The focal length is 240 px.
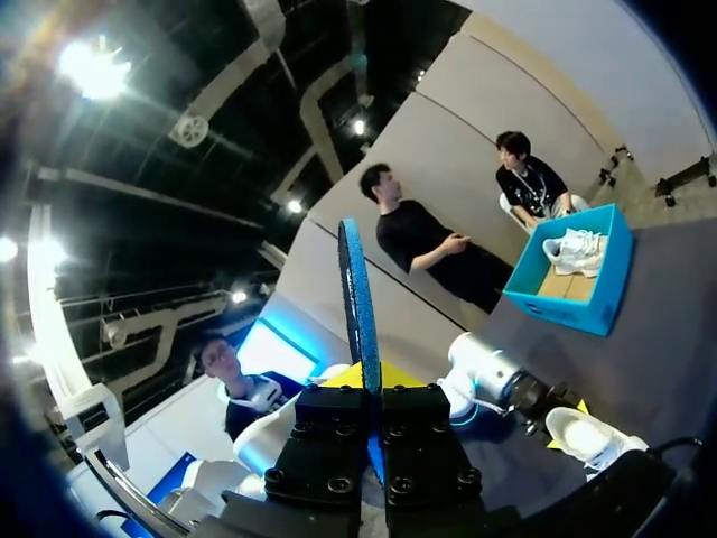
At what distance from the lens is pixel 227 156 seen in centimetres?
305.4

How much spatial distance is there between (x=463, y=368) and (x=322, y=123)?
16.583ft

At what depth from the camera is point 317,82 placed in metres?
3.08

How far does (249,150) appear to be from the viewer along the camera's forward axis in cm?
331.6

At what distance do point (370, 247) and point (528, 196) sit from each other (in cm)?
121.3

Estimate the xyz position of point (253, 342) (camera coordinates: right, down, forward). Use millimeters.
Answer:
(-1049, 582, 1816)

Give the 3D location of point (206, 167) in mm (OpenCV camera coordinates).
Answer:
(-2754, -1782, 2865)

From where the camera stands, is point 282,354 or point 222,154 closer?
point 282,354

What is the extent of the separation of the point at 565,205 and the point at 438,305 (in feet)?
3.85

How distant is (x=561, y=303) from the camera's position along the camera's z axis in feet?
1.35

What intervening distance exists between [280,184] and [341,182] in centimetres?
352.5

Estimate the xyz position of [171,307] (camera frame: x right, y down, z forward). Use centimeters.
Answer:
(-432.2, 68.3, 364.5)

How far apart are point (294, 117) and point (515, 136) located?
390.2cm

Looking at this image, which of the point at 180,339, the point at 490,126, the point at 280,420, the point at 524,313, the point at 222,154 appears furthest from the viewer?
the point at 180,339

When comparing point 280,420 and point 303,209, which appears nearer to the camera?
point 280,420

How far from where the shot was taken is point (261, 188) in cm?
423.6

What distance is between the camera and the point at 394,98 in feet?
13.32

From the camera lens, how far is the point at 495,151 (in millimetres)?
1603

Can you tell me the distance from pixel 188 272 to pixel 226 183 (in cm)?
205.3

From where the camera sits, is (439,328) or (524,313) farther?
(439,328)

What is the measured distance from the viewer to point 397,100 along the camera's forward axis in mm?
4074

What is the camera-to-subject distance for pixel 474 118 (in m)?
1.53

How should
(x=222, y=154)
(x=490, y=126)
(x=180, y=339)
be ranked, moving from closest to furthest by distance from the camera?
(x=490, y=126), (x=222, y=154), (x=180, y=339)
